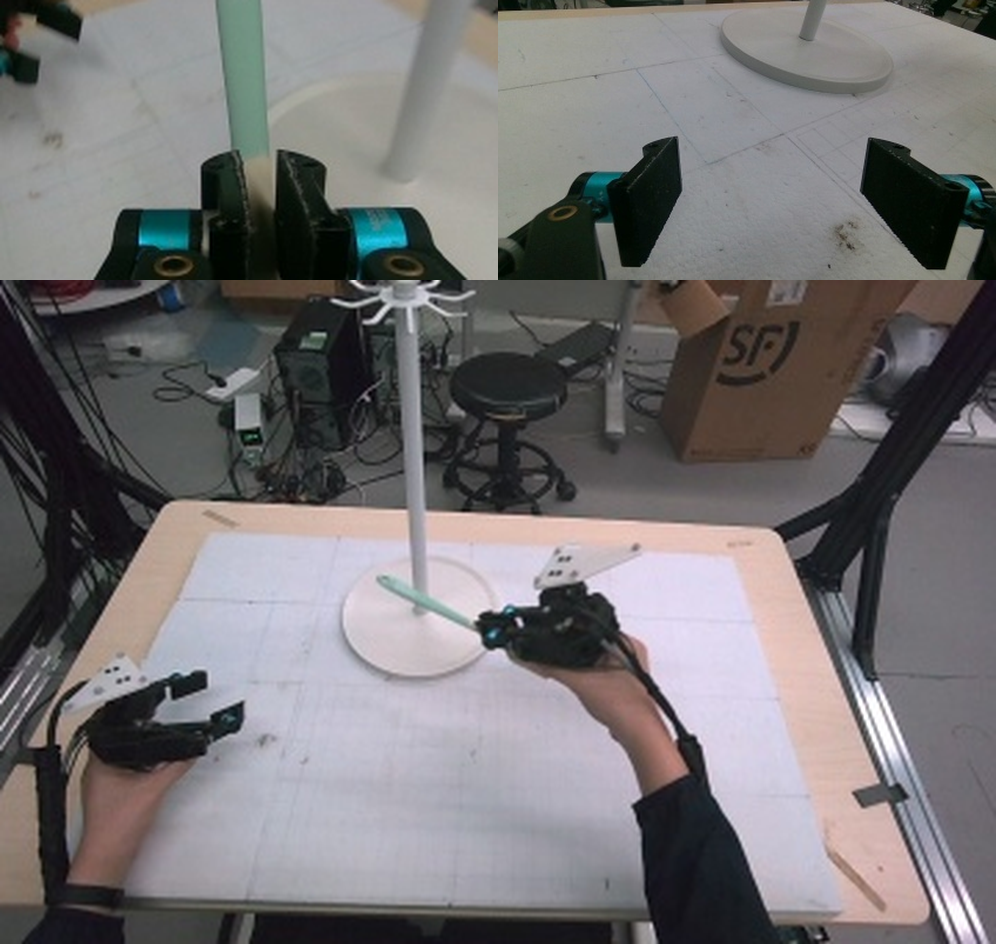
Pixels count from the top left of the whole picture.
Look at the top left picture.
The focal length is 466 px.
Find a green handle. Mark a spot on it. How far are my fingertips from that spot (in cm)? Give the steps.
Where the fingertips would meet: at (248, 201), depth ~ 11.2 cm
Green handle: at (242, 37), depth ~ 12.1 cm
Forward = object depth - fingertip depth = 12.1 - 11.2 = 0.9 cm
Right of the fingertips ~ -0.1 cm
Down from the fingertips ~ -4.2 cm
Total distance = sqrt(forward**2 + right**2 + down**2) = sqrt(0.9**2 + (-0.1)**2 + (-4.2)**2) = 4.3 cm
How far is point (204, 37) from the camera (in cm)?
43.9
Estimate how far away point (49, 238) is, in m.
0.293
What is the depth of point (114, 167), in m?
0.332
